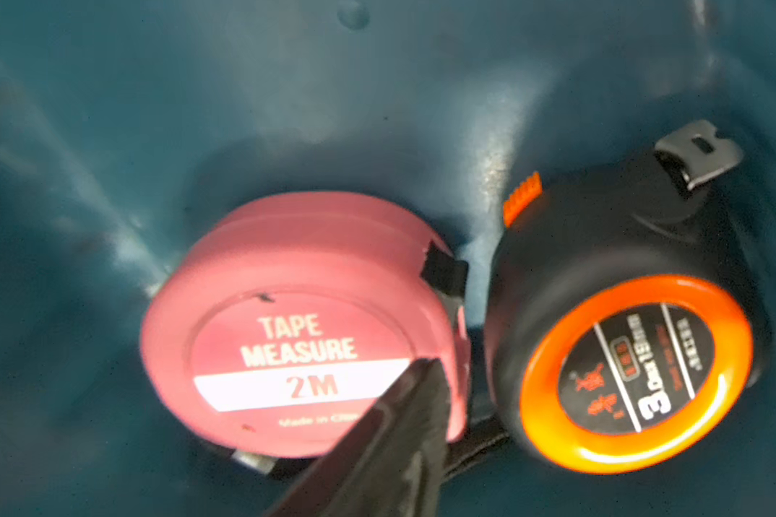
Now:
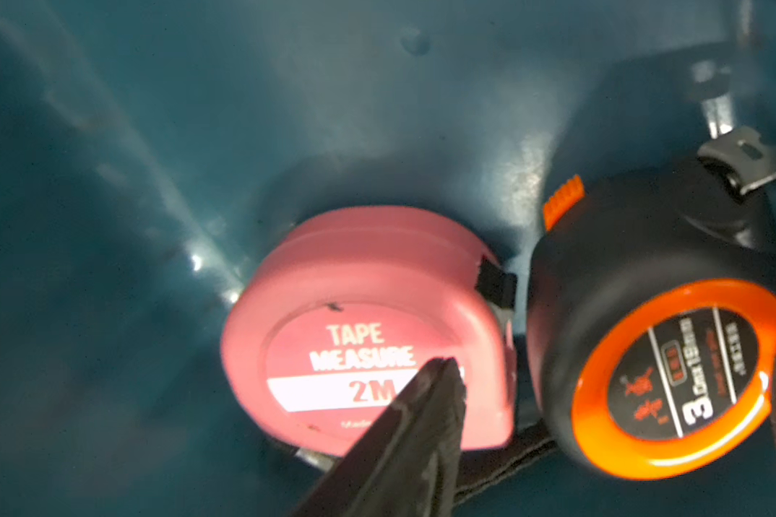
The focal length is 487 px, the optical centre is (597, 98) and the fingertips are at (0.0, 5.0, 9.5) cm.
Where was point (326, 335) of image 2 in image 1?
[258, 328]
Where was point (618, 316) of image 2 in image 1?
[565, 310]
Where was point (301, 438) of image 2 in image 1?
[235, 439]
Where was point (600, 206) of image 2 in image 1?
[555, 203]
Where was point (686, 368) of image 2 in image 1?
[638, 364]
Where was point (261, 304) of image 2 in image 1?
[185, 296]
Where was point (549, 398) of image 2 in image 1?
[502, 392]
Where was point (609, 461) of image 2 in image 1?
[564, 455]
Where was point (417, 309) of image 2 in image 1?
[358, 299]
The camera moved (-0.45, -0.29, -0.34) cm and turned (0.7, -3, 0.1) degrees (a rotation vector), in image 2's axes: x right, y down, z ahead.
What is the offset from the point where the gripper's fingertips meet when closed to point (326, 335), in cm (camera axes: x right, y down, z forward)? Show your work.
Same point in image 1: (258, 328)
Lens distortion: small
With the camera's turn undone = (258, 328) rotated by (-0.7, 3, -0.1) degrees = (293, 328)
Parallax in x = 293 − 326 = -33 px
Pixels from centre = 293 − 597 = -304 px
Depth = (focal length × move right − pixels from centre × move ahead) ÷ parallax = (487 × (-0.45) − (-304) × (-0.34)) ÷ (-33) = (-219.15 − 103.36) ÷ (-33) = -322.51 ÷ (-33) = 9.8 cm
Right of the camera ≈ -5.5 cm
Down from the camera ≈ 4.5 cm
From the fingertips = (right, down, depth) − fingertips = (-5.5, 4.5, 9.8) − (0.0, 5.0, 9.5) = (-5.5, -0.5, 0.3) cm
Between the fingers? no
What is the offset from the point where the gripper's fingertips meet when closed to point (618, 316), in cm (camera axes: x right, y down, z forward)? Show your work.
Same point in image 1: (565, 310)
Lens distortion: small
With the camera's turn undone = (565, 310) rotated by (-0.7, 3, -0.1) degrees = (591, 317)
Parallax in x = 591 − 618 = -27 px
Pixels from centre = 591 − 597 = -6 px
Depth = (focal length × move right − pixels from centre × move ahead) ÷ parallax = (487 × (-0.45) − (-6) × (-0.34)) ÷ (-27) = (-219.15 − 2.04) ÷ (-27) = -221.19 ÷ (-27) = 8.2 cm
Right of the camera ≈ 0.3 cm
Down from the camera ≈ 3.4 cm
From the fingertips = (right, down, depth) − fingertips = (0.3, 3.4, 8.2) − (0.0, 5.0, 9.5) = (0.3, -1.6, -1.3) cm
Between the fingers? no
